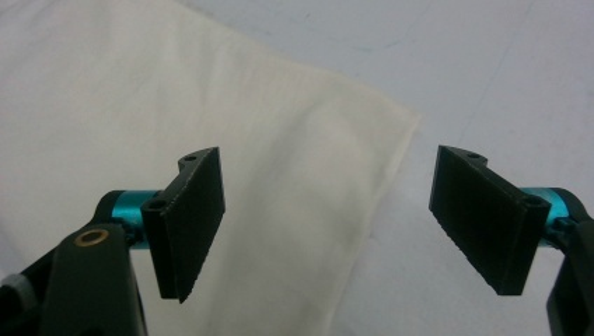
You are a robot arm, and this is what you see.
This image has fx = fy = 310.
Estimate the distance between the camera and the spot at pixel (362, 174). In m, please. Return JSON.
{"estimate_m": 0.176}
Estimate the distance between the camera and the spot at pixel (413, 73). In m, please. Return JSON.
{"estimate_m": 0.218}
Estimate the distance between the camera and the spot at pixel (224, 303). In m, please. Return JSON.
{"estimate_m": 0.139}
Estimate the distance between the camera and the spot at pixel (241, 140). In m, please. Return JSON.
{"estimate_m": 0.183}
Estimate the distance between the camera and the spot at pixel (303, 93). In m, please. Return JSON.
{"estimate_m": 0.206}
Estimate the distance between the camera and the spot at pixel (336, 133). In m, please. Return JSON.
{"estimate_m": 0.190}
How far into the scene is the spot at pixel (38, 20), counting from the camera, in m? Return JSON.
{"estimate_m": 0.241}
